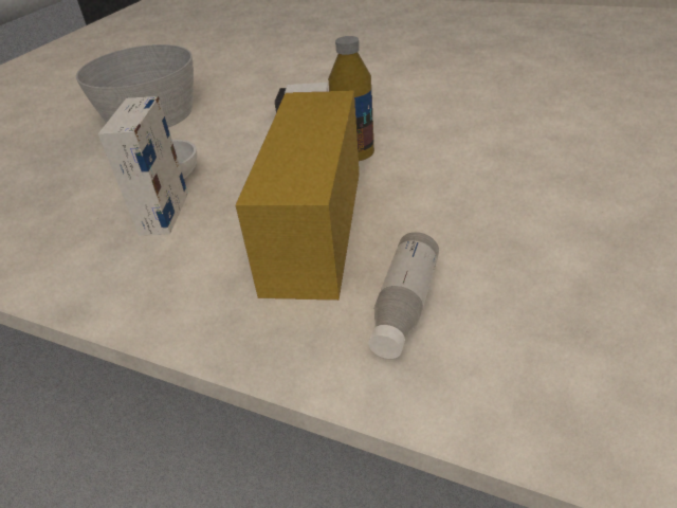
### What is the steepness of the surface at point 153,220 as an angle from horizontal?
90 degrees

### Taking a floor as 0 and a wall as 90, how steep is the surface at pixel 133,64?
78 degrees

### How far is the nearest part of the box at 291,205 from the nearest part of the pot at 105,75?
264 millimetres

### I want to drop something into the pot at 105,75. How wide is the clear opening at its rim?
181 millimetres

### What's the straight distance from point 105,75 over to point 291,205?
644 millimetres

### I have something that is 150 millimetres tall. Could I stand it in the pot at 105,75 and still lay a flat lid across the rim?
Nope

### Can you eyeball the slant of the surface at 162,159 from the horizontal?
90 degrees

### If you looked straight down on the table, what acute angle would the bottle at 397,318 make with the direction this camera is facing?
22 degrees

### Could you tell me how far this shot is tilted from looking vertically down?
50 degrees

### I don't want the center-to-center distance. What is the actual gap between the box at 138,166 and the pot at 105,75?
181 millimetres

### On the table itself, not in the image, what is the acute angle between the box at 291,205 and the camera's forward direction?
10 degrees

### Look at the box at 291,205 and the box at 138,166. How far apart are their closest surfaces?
137 millimetres

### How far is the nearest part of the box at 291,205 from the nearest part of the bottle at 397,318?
45 millimetres

